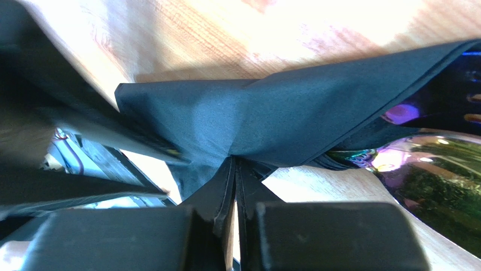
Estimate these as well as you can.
Is the spoon at (x=434, y=186) left or right of the robot hand?
1. left 2. right
2
How far should you strafe to line up with the paper napkin at (x=271, y=122)? Answer in inches.
Right 0.6 inches
In this picture, how far from the camera is the spoon at (x=434, y=186)?
1. 5.0 inches 2. 3.2 inches
2
